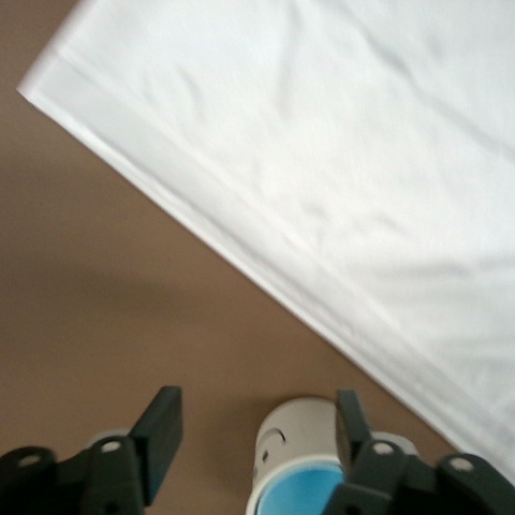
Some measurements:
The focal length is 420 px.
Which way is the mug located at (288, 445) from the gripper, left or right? right
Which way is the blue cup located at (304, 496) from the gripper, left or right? right
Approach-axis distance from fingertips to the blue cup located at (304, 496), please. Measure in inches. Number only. 3.1
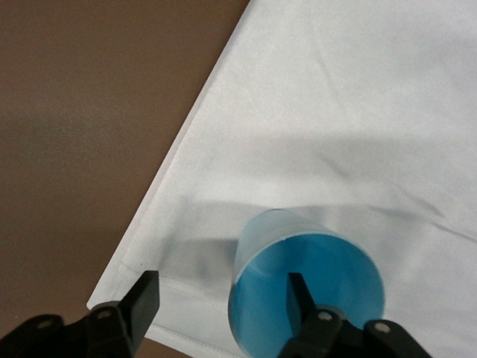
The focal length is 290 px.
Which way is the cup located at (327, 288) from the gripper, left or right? right
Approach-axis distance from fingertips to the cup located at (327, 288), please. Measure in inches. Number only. 0.5
